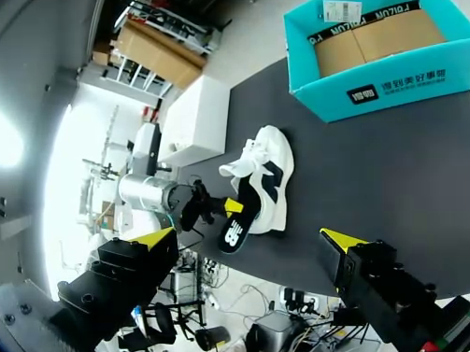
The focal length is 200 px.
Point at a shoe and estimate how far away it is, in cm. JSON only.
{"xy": [264, 161], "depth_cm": 48.3}
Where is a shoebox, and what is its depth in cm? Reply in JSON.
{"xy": [400, 72], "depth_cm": 23.3}
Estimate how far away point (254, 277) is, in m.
1.419
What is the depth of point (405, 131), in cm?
30.7
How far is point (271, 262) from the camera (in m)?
0.480
